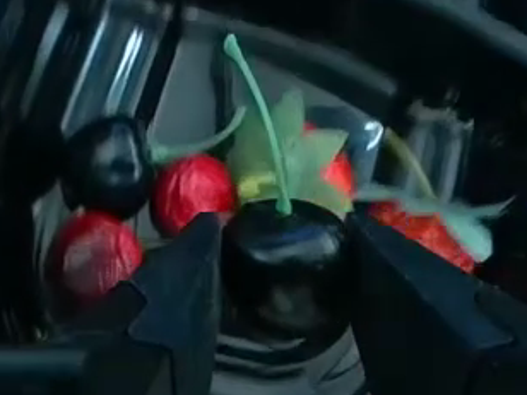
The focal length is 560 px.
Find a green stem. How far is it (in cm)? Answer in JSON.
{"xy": [163, 153], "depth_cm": 16.1}
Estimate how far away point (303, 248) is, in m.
0.10
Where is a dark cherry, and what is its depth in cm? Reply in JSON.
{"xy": [284, 250], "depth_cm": 9.8}
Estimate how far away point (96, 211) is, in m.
0.14
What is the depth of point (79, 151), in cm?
14.3
